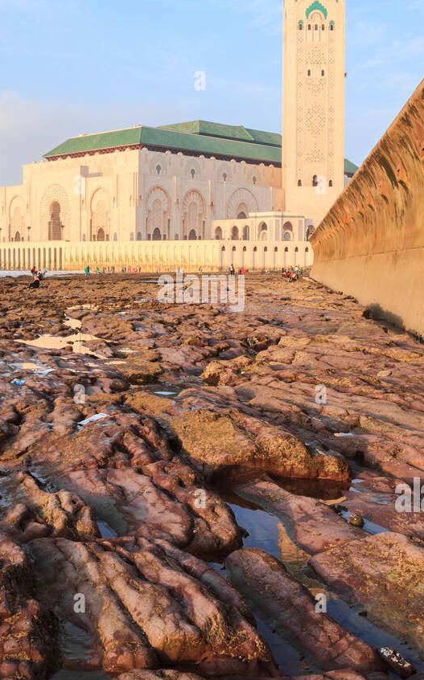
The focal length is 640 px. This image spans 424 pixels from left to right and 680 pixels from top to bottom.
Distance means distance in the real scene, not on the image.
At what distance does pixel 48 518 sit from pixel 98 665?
1435 millimetres

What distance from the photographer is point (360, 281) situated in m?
22.5

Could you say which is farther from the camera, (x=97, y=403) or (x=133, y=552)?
(x=97, y=403)

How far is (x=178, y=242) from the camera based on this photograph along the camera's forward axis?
64087 mm

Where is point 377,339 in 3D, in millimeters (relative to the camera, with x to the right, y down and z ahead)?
(3115, -10, 12049)

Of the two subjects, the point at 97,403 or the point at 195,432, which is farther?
the point at 97,403

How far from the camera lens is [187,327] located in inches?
602

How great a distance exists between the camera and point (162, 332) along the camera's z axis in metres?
14.5

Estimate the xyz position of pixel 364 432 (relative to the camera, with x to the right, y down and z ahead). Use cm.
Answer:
(154, 93, 649)

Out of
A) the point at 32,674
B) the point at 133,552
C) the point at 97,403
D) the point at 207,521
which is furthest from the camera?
the point at 97,403

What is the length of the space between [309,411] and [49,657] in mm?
4543

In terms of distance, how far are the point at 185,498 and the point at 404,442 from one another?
7.66 ft

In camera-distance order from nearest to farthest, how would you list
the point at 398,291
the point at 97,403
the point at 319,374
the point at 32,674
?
the point at 32,674
the point at 97,403
the point at 319,374
the point at 398,291

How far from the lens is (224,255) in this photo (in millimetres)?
61477

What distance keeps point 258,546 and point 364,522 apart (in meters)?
0.81

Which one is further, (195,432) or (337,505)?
(195,432)

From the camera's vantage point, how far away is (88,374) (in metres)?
9.24

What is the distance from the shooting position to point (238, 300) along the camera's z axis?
2575cm

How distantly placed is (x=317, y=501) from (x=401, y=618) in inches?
58.3

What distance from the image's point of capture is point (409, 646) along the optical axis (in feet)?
10.6

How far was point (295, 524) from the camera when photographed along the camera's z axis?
4.56m

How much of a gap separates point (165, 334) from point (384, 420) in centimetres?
796

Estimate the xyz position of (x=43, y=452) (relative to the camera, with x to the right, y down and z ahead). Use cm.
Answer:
(-152, 102, 577)
